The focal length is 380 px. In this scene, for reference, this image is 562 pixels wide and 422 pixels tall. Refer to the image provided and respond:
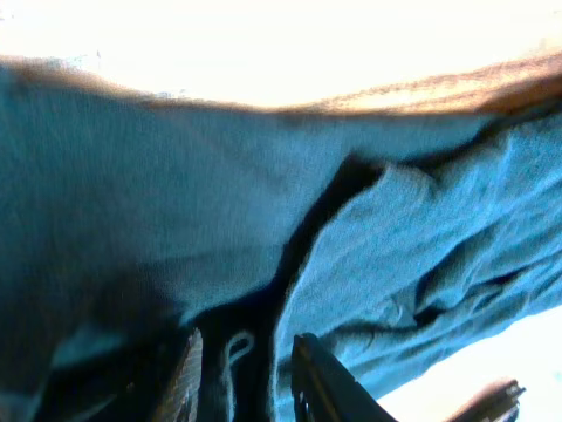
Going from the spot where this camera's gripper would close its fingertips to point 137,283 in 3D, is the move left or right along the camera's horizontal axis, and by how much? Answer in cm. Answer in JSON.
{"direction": "left", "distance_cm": 3.5}

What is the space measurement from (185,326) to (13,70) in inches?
3.72

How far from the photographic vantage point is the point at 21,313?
0.327 ft

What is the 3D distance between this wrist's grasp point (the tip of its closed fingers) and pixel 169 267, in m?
0.039

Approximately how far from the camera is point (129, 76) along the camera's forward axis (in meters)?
0.085

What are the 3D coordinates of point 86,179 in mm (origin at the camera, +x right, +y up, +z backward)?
(-49, 8, -92)

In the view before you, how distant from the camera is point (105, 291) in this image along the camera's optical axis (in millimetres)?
110

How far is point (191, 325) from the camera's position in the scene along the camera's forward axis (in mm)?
135

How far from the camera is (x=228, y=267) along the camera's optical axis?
0.132m

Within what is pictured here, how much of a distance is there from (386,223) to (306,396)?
95mm

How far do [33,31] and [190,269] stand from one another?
78 millimetres

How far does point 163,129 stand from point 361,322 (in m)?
0.154

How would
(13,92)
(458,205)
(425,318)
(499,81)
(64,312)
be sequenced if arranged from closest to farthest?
(13,92) → (64,312) → (499,81) → (458,205) → (425,318)

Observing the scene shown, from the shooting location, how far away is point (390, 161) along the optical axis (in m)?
0.151

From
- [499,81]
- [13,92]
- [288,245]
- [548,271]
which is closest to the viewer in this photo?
[13,92]

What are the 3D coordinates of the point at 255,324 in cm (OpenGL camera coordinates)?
(-1.1, -4.6, -15.6)

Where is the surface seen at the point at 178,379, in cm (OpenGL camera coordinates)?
(-2.0, -3.4, -7.4)

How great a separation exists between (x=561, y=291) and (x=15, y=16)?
47.7cm

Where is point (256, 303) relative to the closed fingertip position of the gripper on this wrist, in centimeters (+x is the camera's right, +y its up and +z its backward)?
(-0.1, -0.2, -5.6)

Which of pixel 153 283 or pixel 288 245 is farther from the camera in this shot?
pixel 288 245

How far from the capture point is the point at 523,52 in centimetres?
16.3

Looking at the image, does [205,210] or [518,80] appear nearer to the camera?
[205,210]

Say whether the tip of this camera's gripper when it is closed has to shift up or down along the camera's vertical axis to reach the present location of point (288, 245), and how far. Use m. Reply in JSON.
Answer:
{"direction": "up", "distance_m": 0.021}

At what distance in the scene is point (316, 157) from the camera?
0.424 feet

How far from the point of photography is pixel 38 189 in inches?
3.43
